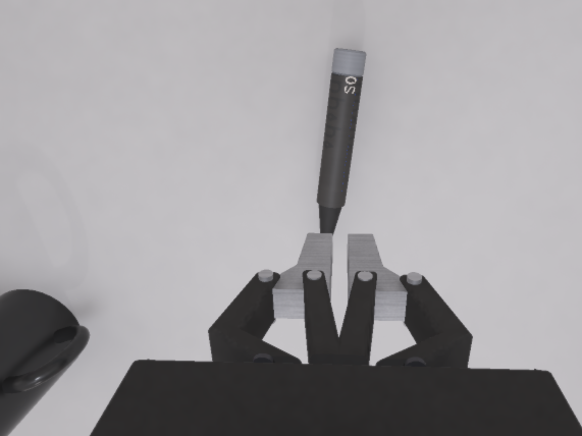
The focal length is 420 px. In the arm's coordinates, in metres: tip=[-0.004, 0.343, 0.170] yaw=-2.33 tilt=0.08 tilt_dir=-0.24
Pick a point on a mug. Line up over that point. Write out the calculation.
Mug: pixel (30, 347)
Going straight down, the gripper lands at: (347, 170)
Gap right in the picture ≈ -0.213 m
Gap up in the picture ≈ -0.123 m
Picture right, in the arm's axes = (cos(yaw), sin(yaw)) = (cos(-2.33), sin(-2.33)) = (-0.688, -0.725)
Picture up, in the arm's axes = (-sin(yaw), cos(yaw)) = (0.725, -0.688)
Move = gap right · picture right + gap up · picture up = -0.213 · (-0.688, -0.725) + (-0.123) · (0.725, -0.688) = (0.057, 0.239) m
Target = tip + move = (-0.004, 0.343) + (0.057, 0.239) = (0.053, 0.582) m
Distance to move = √(0.057² + 0.239²) = 0.246 m
Lined up before the move (within 0.02 m)? 0.246 ≥ 0.02, so no
